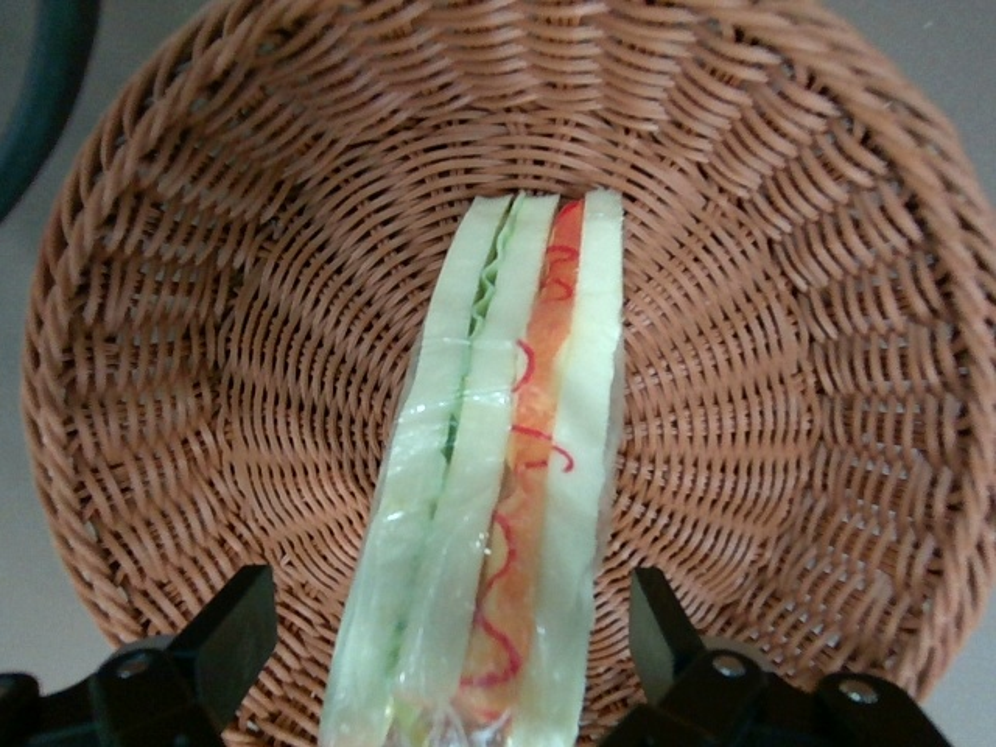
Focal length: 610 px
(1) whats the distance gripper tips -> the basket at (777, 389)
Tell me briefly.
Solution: Estimated at 12.2 cm.
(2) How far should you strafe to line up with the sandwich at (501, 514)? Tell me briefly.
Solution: 1.2 cm right, more or less.
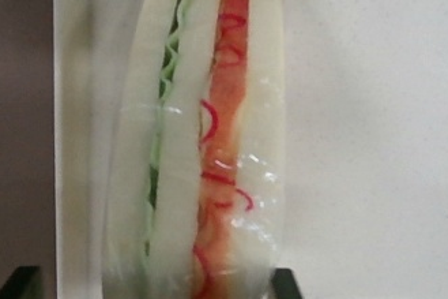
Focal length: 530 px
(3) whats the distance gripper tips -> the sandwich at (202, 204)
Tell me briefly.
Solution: Estimated at 4.1 cm.
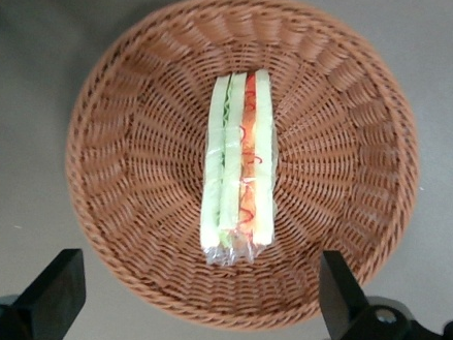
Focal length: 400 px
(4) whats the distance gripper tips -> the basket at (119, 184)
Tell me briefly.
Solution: Estimated at 23.2 cm.
